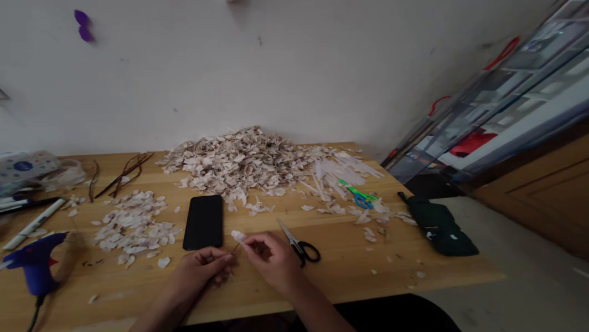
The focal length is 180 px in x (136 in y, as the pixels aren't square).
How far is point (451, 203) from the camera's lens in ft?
5.11

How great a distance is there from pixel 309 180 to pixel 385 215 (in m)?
0.21

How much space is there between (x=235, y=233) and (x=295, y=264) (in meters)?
0.12

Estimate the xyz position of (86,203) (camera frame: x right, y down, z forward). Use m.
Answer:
(-0.528, 0.126, 0.342)

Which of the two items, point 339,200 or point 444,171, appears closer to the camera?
point 339,200

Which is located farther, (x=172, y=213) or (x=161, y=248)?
(x=172, y=213)

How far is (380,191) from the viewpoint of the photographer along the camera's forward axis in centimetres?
56.0

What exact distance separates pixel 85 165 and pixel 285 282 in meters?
0.73

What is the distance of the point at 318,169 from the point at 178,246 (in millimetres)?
462

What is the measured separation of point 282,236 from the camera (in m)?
0.38

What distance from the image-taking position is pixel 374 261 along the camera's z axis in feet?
1.25

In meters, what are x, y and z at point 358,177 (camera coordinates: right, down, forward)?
(0.187, 0.050, 0.593)

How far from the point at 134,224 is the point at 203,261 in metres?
0.22

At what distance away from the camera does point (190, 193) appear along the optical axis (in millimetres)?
429

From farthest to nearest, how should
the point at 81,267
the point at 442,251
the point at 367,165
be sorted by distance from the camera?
the point at 367,165 → the point at 442,251 → the point at 81,267

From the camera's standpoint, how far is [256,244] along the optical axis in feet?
1.05

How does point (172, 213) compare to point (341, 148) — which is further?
point (341, 148)

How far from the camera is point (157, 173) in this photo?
0.47 meters

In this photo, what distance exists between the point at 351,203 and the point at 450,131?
6.471 ft

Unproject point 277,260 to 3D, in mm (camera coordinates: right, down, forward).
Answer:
(-28, 199, 273)

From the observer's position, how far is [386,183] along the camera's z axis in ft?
1.96

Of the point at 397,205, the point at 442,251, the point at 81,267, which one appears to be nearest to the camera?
the point at 81,267

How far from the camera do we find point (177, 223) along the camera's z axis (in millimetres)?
354
